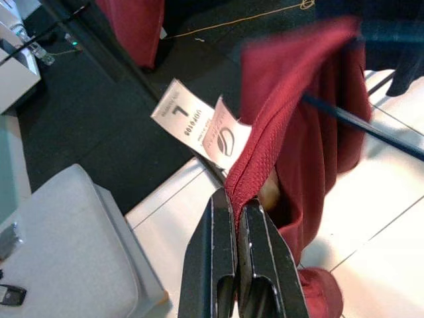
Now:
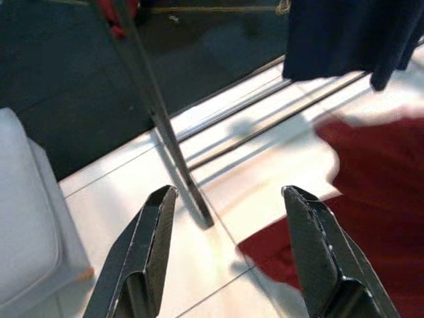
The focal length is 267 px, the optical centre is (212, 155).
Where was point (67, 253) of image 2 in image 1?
[145, 286]
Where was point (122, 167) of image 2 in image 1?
[177, 194]
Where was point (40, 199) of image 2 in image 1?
[115, 243]
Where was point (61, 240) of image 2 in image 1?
[138, 276]
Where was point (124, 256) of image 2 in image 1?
on the gripper
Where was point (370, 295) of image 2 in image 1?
on the gripper
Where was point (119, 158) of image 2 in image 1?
[173, 186]
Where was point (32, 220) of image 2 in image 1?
[113, 264]
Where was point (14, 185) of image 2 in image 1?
[93, 235]
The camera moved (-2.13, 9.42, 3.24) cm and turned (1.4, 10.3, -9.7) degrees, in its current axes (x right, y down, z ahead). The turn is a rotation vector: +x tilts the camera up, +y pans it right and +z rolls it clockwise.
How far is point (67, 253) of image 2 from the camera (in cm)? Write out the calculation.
Match in image 1: (145, 286)
Lens distortion: small
Without the rotation = (145, 286) rotated by (-1.4, -10.3, 9.7) degrees = (66, 286)
Parallax in y = 286 - 253 = 33 px
Pixels from centre = 286 - 155 = 131 px
Depth = (focal length · move down - pixels from centre · move ahead) / parallax = (267 · 9.42 - 131 · 3.24) / 33 = (2515.14 - 424.44) / 33 = 2090.7 / 33 = 63.4 cm
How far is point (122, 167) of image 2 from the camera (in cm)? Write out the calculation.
Match in image 1: (177, 194)
Lens distortion: small
Without the rotation = (177, 194) rotated by (-1.4, -10.3, 9.7) degrees = (119, 192)
Parallax in y = 192 - 167 = 25 px
Pixels from centre = 192 - 155 = 37 px
Depth = (focal length · move down - pixels from centre · move ahead) / parallax = (267 · 9.42 - 37 · 3.24) / 25 = (2515.14 - 119.88) / 25 = 2395.26 / 25 = 95.8 cm
